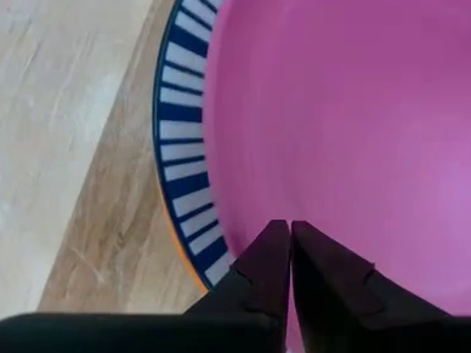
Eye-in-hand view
The separation between the fingertips and the blue-striped plate located at (182, 155) measures 4.7 centimeters.
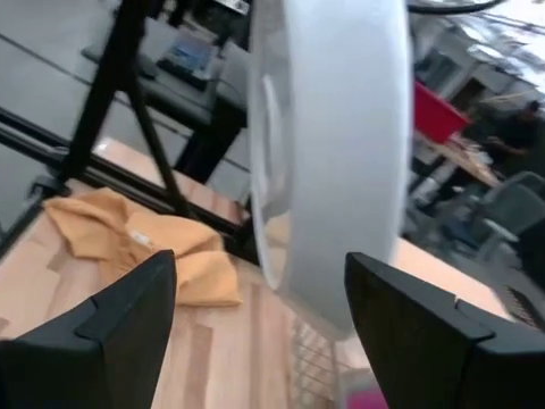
The separation between the fingertips and the white dish located at (327, 148) measures 4.9 centimeters.
